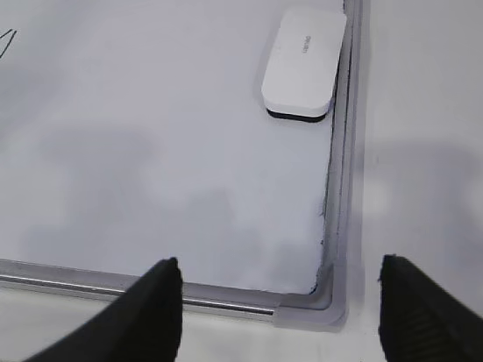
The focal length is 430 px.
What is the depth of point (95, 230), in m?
0.33
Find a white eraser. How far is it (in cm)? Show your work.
Position in the image: (299, 81)
Edges: (269, 57), (337, 69)
Span in the image = sqrt((337 - 269)**2 + (69 - 57)**2) = 69 px
True span ~ 6.1 cm
Depth = focal length * true span / span in the image = 430 * 6.1 / 69 = 38.0 cm
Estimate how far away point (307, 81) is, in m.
0.37
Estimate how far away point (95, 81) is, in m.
0.42
